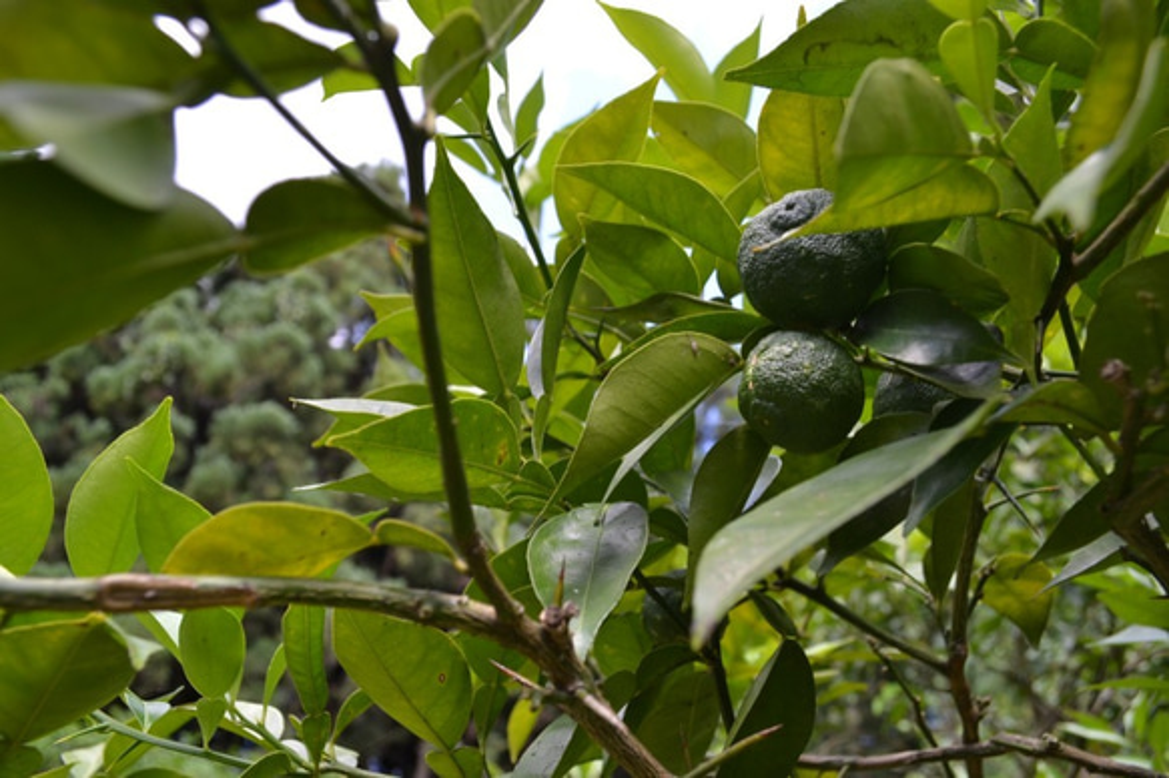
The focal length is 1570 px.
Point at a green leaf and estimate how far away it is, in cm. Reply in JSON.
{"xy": [807, 518], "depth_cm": 43.8}
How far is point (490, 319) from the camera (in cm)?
60.6
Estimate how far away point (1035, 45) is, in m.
0.585
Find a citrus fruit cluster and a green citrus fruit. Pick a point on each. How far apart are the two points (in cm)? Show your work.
Citrus fruit cluster: pixel (803, 309), depth ≈ 56.0 cm
Green citrus fruit: pixel (809, 265), depth ≈ 55.0 cm
Offset in the image plane ≈ 1.5 cm
Depth offset = 56.0 − 55.0 = 1.0 cm
Straight-line distance = √(offset in the image plane² + depth offset²) = √(1.5² + 1.0²) = 1.8 cm
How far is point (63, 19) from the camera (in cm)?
40.4
